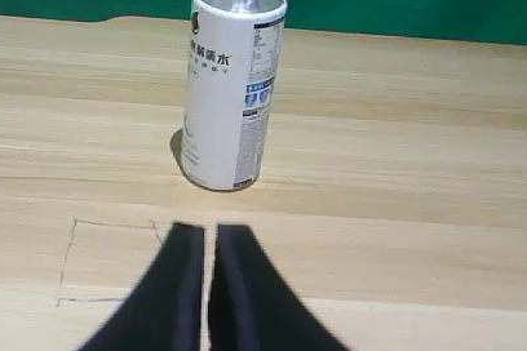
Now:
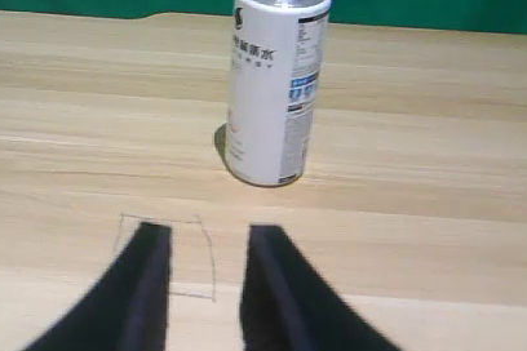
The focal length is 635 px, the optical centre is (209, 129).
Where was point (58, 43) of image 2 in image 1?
[15, 46]
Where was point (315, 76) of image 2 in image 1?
[271, 81]
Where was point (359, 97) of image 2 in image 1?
[316, 102]
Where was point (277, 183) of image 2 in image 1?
[232, 188]
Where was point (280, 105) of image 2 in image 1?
[236, 110]
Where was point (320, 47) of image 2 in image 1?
[276, 52]
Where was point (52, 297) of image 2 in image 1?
[1, 305]
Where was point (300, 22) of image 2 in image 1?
[256, 28]
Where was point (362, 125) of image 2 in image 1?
[318, 130]
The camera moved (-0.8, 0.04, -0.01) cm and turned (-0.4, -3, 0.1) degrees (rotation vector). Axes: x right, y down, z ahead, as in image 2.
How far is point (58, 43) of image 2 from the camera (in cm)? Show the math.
Same point in image 1: (15, 46)
Lens distortion: small
Without the rotation = (15, 46) rotated by (0.4, 3, -0.1) degrees = (51, 43)
Shift in x = 51 − 58 = -7 px, too small to triangulate
Estimated depth ≈ 67.7 cm
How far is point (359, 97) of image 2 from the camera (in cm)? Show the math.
Same point in image 1: (316, 102)
Lens distortion: small
Without the rotation = (316, 102) rotated by (0.4, 3, -0.1) degrees = (351, 97)
Shift in x = 351 − 359 = -8 px, too small to triangulate
Estimated depth ≈ 61.7 cm
